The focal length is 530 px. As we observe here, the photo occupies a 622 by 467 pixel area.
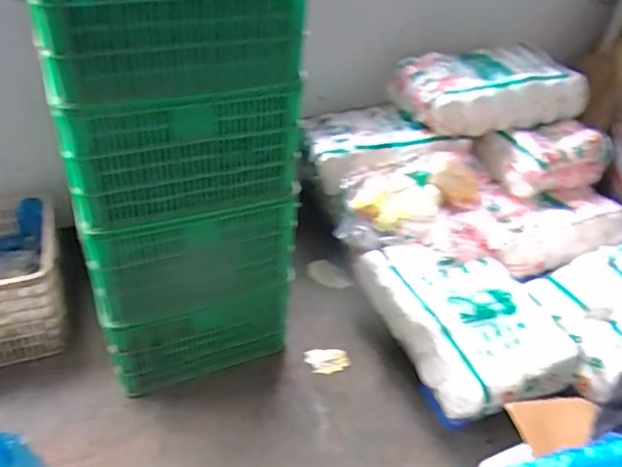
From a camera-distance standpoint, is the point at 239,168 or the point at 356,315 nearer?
the point at 239,168

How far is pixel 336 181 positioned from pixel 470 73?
0.456 metres

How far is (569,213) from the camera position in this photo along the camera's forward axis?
1525 mm

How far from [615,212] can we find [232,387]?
3.959ft

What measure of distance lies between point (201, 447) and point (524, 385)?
806 millimetres

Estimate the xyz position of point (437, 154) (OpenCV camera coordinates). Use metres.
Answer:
(0.344, -0.214, 1.448)

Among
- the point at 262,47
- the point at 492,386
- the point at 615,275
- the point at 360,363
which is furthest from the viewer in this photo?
the point at 360,363

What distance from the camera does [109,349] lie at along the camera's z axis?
4.232ft

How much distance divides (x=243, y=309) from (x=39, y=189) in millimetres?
547

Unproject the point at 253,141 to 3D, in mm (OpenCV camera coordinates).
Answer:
(-109, -175, 1013)

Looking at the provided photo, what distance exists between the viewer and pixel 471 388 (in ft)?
3.957

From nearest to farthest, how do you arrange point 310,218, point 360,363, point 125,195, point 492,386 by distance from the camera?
point 125,195, point 492,386, point 360,363, point 310,218

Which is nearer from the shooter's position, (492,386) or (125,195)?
(125,195)

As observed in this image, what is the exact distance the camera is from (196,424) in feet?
4.625

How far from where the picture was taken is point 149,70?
2.317 ft

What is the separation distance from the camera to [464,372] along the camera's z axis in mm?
1224

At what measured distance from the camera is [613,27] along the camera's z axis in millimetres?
1531

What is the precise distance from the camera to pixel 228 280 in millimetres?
1300

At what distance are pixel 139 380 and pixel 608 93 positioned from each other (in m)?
1.607

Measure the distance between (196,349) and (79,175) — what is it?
0.663 meters

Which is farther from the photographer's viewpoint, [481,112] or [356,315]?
[356,315]

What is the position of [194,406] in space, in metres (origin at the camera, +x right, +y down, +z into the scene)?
(-0.318, 0.468, 1.447)

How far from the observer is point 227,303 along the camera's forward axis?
4.366 feet
